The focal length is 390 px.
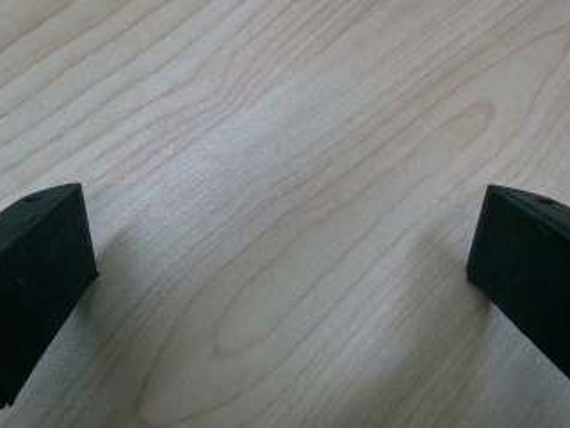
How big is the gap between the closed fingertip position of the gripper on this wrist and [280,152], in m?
0.013

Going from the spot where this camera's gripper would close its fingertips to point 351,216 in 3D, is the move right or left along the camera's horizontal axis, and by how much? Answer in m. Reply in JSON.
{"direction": "right", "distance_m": 0.021}

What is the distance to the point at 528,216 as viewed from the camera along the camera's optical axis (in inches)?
2.83

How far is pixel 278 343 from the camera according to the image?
0.293 feet

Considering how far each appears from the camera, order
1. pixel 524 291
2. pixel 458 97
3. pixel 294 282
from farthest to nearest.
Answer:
pixel 458 97 > pixel 294 282 > pixel 524 291

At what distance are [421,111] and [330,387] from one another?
0.081 m

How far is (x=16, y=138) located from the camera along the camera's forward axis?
0.103 meters

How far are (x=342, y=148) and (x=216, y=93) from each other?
0.134 feet

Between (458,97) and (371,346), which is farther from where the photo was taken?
(458,97)

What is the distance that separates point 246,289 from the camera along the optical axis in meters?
0.093

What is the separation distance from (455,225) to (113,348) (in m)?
0.090

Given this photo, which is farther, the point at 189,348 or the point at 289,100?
the point at 289,100

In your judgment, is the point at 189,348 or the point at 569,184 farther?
the point at 569,184

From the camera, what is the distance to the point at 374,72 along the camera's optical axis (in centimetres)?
12.1

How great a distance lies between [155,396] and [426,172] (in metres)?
0.089

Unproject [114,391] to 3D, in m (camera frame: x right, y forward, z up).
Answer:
(-0.038, 0.082, -0.039)

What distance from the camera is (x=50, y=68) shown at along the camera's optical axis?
0.113m

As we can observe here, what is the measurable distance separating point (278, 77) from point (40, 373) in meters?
0.100

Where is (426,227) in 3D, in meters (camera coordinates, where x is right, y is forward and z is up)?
(0.036, 0.103, -0.003)

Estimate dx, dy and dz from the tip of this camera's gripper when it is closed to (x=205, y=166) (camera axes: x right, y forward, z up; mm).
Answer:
(-18, -3, 8)

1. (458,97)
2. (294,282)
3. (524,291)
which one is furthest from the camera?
(458,97)

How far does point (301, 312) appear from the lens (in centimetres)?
9.2

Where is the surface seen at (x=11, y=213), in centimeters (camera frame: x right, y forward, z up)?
(-4.6, 6.2, 0.0)

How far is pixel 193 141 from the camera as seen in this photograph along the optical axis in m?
0.107

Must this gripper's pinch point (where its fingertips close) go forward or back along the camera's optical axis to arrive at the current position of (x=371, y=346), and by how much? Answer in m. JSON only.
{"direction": "back", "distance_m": 0.017}

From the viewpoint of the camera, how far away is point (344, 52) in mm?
123

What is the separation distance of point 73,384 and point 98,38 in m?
0.101
